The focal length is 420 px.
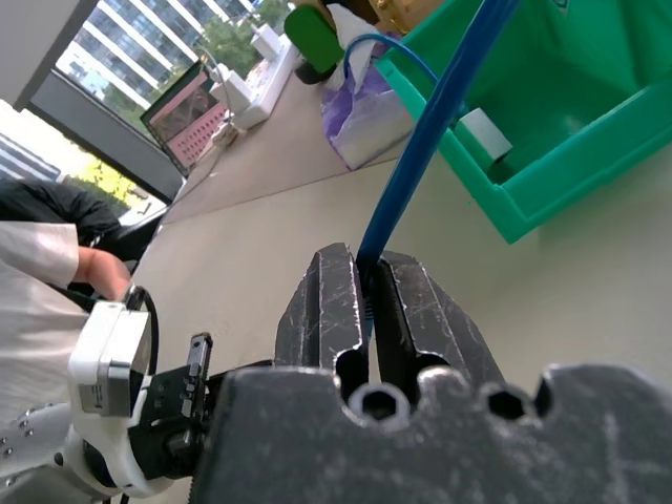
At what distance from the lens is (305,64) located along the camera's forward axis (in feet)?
1.62

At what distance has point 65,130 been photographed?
992mm

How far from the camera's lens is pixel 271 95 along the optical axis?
67.7cm

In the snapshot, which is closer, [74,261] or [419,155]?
[419,155]

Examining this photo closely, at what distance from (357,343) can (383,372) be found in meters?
0.02

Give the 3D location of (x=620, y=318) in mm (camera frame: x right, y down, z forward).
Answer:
(127, 29, 179)

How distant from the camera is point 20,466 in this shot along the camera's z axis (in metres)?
0.22

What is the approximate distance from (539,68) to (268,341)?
0.929 feet

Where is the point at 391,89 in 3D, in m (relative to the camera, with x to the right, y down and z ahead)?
(0.047, -0.125, 0.318)

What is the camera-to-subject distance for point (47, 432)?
0.755 ft

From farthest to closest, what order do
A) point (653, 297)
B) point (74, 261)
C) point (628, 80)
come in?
point (74, 261)
point (628, 80)
point (653, 297)

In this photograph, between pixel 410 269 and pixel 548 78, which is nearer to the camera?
pixel 410 269

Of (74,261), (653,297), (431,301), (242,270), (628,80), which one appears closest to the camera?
(431,301)

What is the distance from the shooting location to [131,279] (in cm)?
73.1

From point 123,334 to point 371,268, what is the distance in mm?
150

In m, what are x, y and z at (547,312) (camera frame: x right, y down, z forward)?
(0.106, 0.029, 0.200)

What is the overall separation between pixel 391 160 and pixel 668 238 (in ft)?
0.71

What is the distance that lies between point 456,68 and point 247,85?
67.6 cm

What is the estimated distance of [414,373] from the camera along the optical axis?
0.217 feet

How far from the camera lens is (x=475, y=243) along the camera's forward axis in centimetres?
25.0

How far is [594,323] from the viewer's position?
184mm

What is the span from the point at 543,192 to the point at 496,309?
0.210ft
